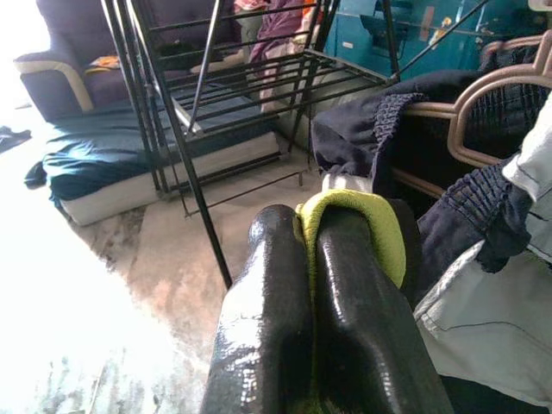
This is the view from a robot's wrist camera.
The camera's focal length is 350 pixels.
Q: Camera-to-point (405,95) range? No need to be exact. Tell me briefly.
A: Approximately 0.24 meters.
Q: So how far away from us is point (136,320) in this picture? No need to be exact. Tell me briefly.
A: Roughly 0.93 meters from the viewpoint.
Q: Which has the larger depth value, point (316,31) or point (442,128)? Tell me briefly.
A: Point (316,31) is further away.
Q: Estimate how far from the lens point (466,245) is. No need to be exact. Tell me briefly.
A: The depth is 0.19 meters.
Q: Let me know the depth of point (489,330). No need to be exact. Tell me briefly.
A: Depth: 0.22 meters.
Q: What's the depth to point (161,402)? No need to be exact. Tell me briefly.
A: Estimated at 0.76 meters.
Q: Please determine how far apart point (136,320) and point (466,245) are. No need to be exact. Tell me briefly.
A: 0.92 meters or so.
